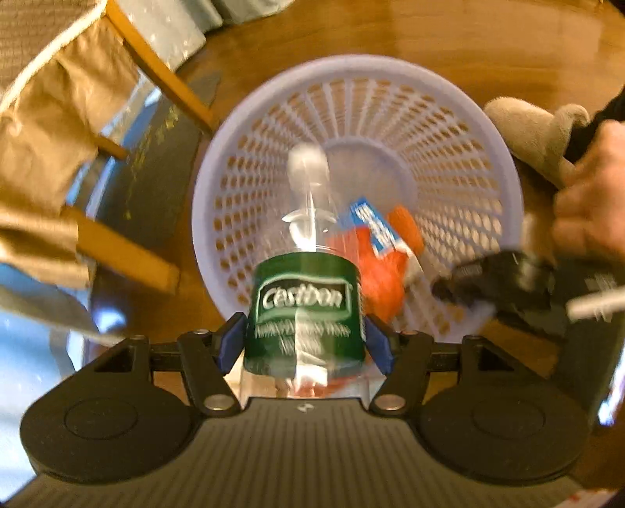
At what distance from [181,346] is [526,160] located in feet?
1.572

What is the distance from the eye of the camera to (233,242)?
231 mm

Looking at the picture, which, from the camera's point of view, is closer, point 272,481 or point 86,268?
point 272,481

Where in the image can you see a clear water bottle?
[305, 305]

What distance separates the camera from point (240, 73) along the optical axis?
72.5 cm

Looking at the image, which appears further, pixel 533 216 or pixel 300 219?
pixel 533 216

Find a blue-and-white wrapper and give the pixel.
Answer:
(371, 223)

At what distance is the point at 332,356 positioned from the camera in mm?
110

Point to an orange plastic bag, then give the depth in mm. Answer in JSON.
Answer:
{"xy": [379, 270], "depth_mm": 244}

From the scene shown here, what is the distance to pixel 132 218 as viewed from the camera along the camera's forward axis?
2.014 ft

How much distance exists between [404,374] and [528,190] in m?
0.421

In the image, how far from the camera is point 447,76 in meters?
0.481

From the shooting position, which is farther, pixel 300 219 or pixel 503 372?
pixel 300 219

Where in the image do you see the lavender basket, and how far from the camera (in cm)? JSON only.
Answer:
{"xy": [352, 65], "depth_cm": 15.2}

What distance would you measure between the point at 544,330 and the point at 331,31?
0.895 metres

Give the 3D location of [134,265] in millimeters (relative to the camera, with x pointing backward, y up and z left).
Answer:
(-400, -19, 270)

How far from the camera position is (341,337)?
0.374 feet

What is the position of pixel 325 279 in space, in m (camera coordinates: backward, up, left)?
(-0.121, -0.011, -0.007)

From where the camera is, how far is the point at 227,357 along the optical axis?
0.103 m

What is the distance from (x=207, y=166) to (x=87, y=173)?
2.437ft

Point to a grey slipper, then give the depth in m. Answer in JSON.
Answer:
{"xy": [531, 133], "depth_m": 0.294}

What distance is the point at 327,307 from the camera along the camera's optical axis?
0.117m
